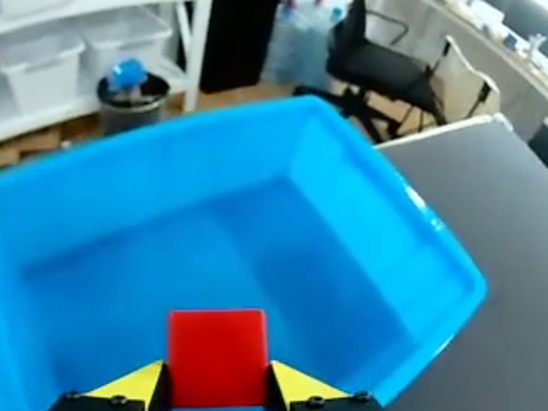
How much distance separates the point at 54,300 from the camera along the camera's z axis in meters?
0.166

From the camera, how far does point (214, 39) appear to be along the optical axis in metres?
1.406

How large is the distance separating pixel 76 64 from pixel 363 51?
1051 mm

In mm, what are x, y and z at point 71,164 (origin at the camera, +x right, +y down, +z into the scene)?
(-97, -22, 152)

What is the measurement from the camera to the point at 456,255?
0.596ft

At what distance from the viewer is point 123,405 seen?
7.5 centimetres

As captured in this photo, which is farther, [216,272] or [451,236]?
[216,272]

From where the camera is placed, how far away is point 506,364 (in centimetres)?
23.1

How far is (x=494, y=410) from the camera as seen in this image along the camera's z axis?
20.1cm

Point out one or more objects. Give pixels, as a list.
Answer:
- blue plastic box (17,325)

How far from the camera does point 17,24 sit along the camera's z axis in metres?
0.730

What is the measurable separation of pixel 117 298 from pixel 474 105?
1426 millimetres

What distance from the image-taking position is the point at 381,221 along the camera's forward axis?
0.722 feet

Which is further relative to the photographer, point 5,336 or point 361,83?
point 361,83

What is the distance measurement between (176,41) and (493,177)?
1.362 metres

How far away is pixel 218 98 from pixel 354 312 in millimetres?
1523

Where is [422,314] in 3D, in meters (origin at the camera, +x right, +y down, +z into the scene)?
(0.097, 0.067, 0.206)
